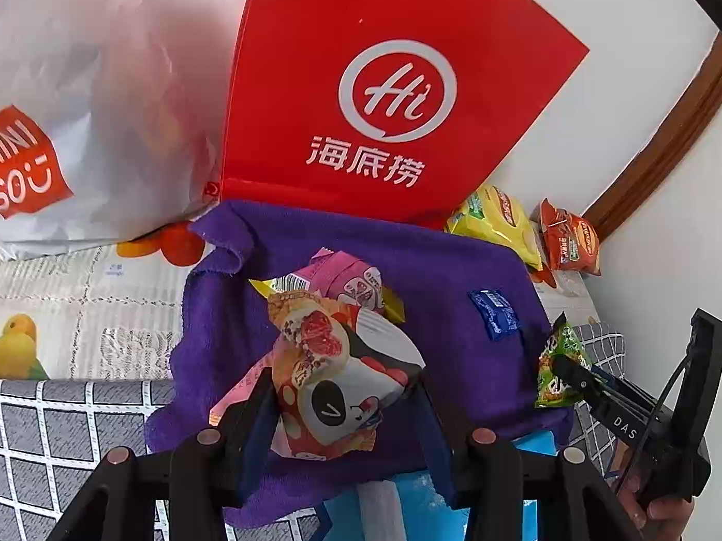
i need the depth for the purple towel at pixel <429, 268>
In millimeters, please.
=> about 313 mm
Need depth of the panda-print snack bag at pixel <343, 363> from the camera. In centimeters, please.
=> about 9.3 cm
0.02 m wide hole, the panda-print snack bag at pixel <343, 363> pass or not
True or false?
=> false
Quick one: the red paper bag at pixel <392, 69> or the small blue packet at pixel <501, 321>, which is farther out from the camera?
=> the small blue packet
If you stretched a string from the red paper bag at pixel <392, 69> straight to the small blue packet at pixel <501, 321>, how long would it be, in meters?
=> about 0.250 m
